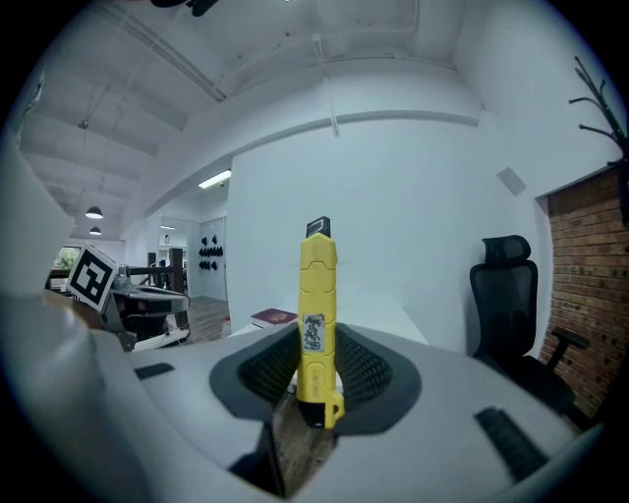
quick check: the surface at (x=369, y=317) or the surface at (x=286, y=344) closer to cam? The surface at (x=286, y=344)
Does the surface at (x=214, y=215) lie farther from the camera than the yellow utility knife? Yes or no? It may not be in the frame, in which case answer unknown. Yes
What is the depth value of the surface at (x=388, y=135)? 87.3 centimetres
